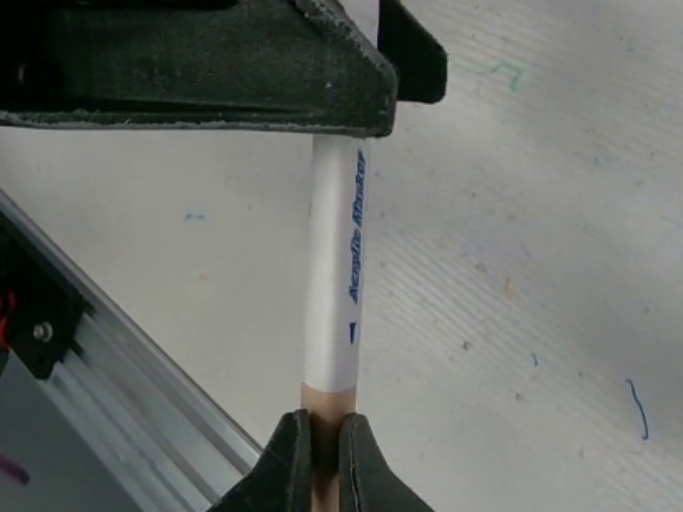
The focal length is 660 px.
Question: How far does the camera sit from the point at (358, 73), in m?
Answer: 0.117m

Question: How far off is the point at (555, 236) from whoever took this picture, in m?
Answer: 0.276m

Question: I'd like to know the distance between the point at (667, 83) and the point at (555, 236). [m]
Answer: 0.071m

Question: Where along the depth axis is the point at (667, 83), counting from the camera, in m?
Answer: 0.256m

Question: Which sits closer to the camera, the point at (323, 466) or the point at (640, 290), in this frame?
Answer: The point at (323, 466)

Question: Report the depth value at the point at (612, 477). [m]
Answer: 0.257m

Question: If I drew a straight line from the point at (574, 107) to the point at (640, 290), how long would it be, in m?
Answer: 0.080m

